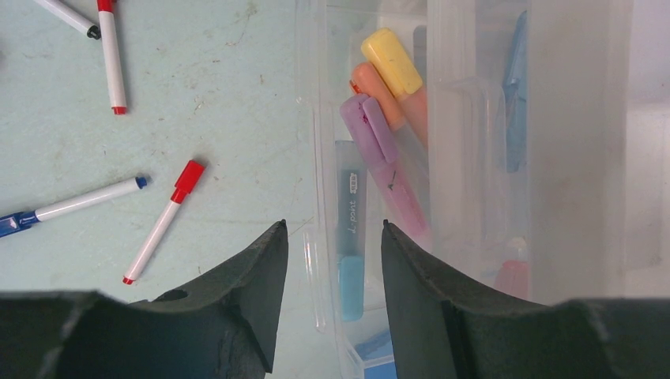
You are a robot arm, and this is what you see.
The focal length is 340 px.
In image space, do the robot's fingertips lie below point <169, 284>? Nope
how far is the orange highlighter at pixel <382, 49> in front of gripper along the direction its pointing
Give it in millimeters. Approx. 122 millimeters
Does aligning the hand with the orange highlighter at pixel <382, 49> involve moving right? Yep
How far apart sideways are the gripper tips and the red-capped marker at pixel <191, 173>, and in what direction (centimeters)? Left: 11.0 centimeters
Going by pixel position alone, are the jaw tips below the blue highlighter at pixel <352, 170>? Yep
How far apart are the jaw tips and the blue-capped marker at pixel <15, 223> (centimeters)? Approx. 23.3 centimeters
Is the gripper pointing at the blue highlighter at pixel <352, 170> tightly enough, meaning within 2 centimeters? Nope
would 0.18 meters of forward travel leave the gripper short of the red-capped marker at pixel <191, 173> Nope
